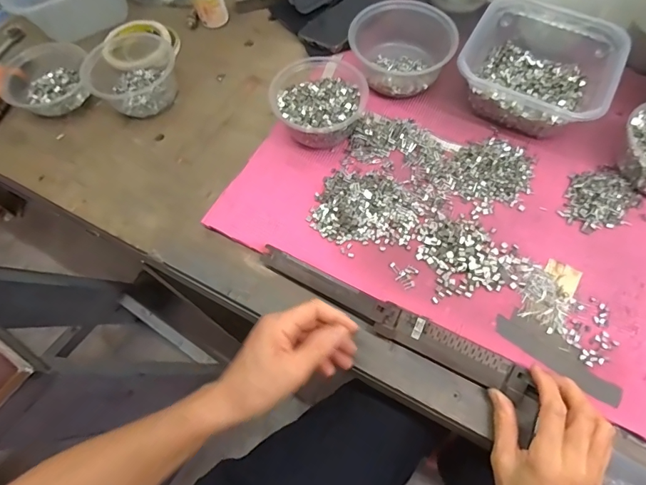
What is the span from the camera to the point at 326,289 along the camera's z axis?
42.5 centimetres

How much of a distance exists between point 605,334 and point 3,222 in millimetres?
1538

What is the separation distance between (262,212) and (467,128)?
0.28 meters

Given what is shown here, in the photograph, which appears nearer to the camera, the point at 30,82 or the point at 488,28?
the point at 488,28

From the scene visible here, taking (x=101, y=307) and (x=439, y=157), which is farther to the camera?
(x=101, y=307)

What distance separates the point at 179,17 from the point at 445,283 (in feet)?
1.86

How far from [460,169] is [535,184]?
0.09m

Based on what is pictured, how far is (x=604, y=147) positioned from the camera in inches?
18.72

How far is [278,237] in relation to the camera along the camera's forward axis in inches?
18.03

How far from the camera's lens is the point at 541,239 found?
443 mm

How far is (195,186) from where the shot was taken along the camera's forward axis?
1.670ft

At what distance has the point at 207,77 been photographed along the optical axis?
587mm

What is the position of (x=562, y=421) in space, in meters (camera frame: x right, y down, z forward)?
(0.196, 0.146, 0.331)

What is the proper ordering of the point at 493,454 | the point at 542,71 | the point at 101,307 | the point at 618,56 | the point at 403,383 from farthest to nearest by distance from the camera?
the point at 101,307 > the point at 542,71 > the point at 618,56 > the point at 403,383 > the point at 493,454

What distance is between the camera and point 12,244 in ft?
4.32

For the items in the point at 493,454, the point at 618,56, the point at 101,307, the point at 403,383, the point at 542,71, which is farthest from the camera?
the point at 101,307

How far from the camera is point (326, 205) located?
468mm

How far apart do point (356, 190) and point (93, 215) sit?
1.020 ft

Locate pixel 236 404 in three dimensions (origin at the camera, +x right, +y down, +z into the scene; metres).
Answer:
(-0.070, 0.131, 0.345)

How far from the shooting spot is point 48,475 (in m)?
0.35

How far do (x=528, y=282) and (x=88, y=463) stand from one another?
0.43m

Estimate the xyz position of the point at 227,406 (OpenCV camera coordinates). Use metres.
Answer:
(-0.077, 0.133, 0.346)
